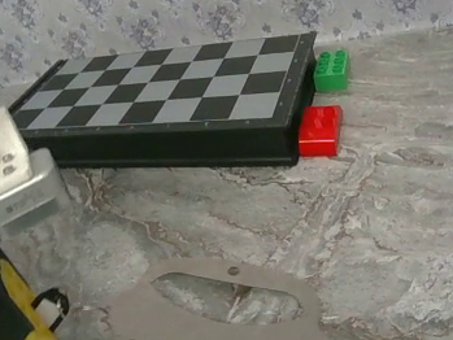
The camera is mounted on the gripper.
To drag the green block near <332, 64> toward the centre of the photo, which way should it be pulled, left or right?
Left

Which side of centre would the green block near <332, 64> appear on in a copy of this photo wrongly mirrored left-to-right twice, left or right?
Right

